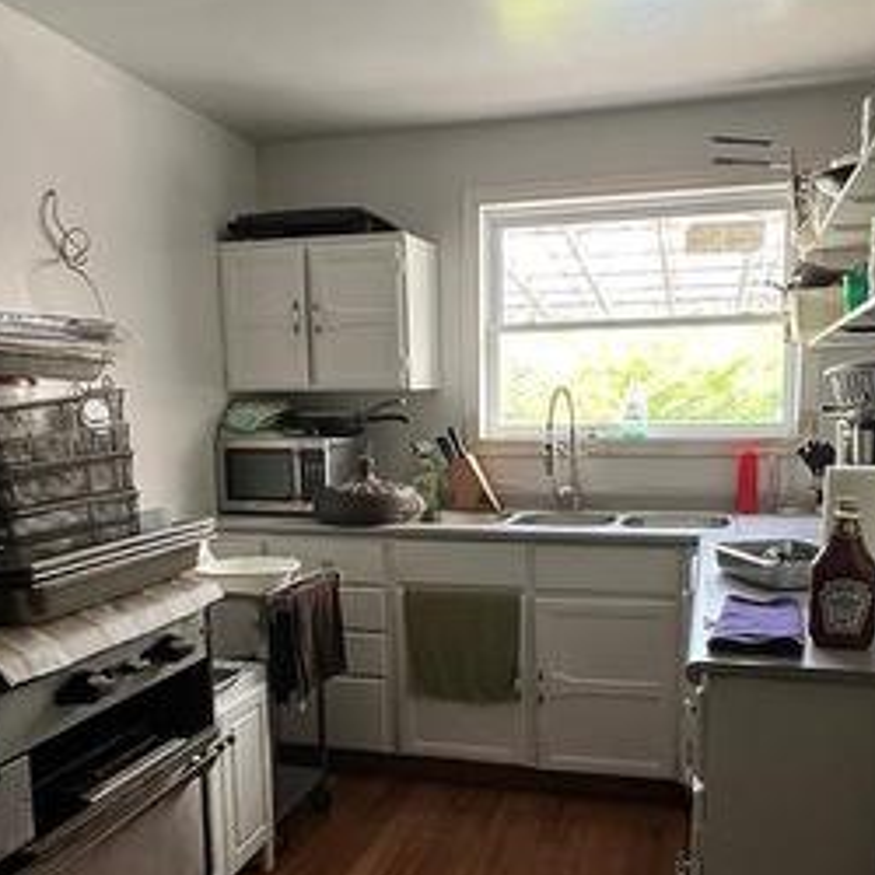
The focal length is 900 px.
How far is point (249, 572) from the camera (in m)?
2.824
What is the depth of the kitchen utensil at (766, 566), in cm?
211.1
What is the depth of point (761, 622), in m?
1.586
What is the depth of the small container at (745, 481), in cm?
352.0
